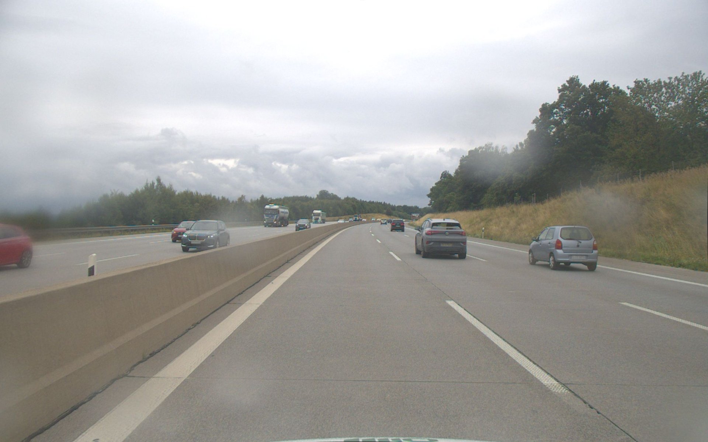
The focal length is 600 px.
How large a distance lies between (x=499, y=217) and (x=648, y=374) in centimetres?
7477

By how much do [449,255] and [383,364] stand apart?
17323mm

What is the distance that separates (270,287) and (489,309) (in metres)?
5.01

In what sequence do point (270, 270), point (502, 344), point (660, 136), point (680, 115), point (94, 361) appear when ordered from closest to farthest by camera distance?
point (94, 361) < point (502, 344) < point (270, 270) < point (680, 115) < point (660, 136)

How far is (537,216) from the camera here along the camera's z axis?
60872 millimetres

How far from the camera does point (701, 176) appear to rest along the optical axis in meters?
34.4

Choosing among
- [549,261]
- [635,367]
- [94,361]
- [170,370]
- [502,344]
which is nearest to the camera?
[94,361]

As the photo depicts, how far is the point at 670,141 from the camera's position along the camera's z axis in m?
63.2

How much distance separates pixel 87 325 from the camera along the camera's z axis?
17.1ft

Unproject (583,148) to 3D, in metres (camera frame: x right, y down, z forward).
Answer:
(28.81, -8.49, 76.70)

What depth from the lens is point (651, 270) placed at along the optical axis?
20069mm

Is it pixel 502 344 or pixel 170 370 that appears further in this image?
pixel 502 344

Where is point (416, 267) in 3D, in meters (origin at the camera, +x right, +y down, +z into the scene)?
(1.83, 1.56, 19.31)

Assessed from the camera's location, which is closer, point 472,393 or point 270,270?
point 472,393

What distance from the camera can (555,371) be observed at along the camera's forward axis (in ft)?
20.4

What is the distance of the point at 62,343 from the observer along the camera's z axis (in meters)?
4.70

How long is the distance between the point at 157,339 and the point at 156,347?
4.1 inches

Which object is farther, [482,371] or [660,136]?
[660,136]

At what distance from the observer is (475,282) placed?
1515 cm

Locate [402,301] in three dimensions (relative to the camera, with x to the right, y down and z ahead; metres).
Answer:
(0.81, 1.53, 11.35)

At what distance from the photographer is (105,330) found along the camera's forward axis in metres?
5.54

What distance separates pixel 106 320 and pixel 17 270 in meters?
16.5

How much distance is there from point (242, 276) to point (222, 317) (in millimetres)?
3235
